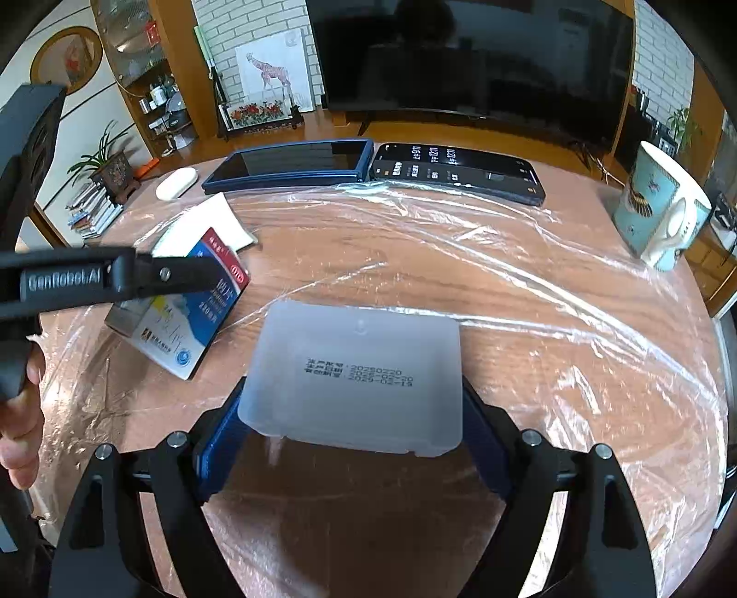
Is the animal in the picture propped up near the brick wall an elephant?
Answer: No, it's a giraffe.
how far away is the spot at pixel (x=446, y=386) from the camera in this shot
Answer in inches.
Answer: I'd estimate 3.7 inches.
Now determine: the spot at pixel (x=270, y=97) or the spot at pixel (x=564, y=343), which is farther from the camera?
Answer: That's the spot at pixel (x=270, y=97).
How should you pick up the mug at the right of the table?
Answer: Keep it upright and grip it gently.
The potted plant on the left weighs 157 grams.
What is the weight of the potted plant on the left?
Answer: The potted plant on the left weighs 157 grams.
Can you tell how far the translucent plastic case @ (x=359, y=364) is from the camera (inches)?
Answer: Around 3.9 inches.
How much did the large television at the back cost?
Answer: I can't tell its price from the photo.
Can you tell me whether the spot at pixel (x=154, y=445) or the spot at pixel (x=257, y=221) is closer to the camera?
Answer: Looks like the spot at pixel (x=154, y=445).
